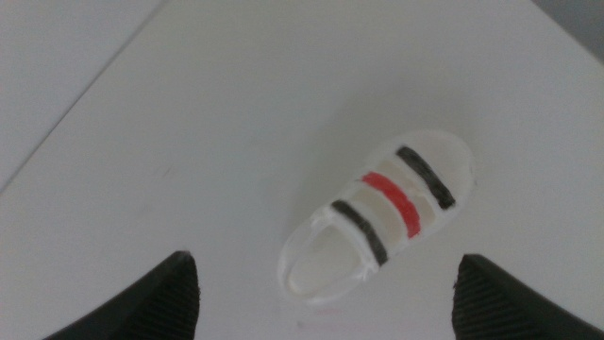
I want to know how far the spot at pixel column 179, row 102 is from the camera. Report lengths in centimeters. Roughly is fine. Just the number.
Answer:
29
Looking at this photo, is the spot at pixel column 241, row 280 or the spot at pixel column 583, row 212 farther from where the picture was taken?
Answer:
spot at pixel column 241, row 280
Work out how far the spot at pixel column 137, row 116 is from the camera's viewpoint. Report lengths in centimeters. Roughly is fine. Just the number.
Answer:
30
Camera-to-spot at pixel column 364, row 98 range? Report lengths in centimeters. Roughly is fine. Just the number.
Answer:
26
